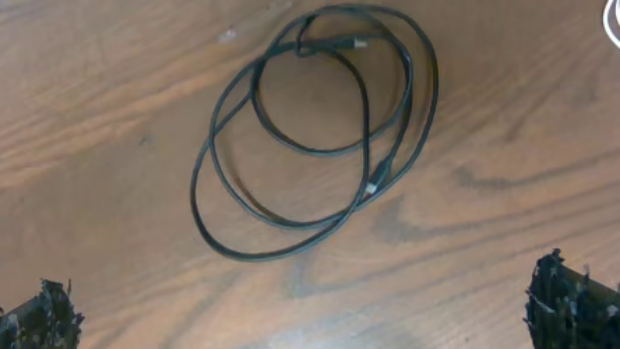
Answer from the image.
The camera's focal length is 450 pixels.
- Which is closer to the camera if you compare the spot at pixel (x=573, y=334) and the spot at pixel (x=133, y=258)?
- the spot at pixel (x=573, y=334)
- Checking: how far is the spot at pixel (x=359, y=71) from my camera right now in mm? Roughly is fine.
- 426 millimeters
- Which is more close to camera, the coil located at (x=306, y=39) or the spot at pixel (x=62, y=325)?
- the spot at pixel (x=62, y=325)
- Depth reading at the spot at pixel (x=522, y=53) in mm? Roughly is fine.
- 404 millimeters
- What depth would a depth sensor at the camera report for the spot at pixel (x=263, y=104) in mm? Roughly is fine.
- 435 millimeters
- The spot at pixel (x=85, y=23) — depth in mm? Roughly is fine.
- 493 millimeters
